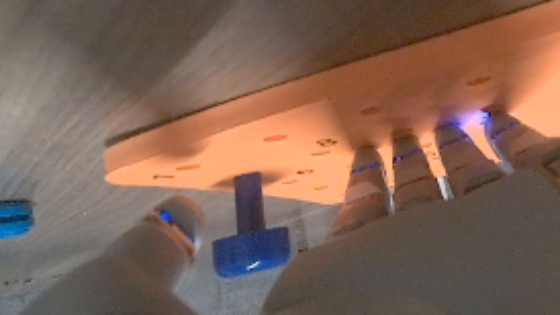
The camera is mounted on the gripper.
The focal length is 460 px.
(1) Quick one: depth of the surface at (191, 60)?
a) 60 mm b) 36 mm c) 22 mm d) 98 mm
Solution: d)
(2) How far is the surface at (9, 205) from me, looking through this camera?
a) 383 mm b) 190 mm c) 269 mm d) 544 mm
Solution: b)
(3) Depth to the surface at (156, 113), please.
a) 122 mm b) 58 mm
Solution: a)
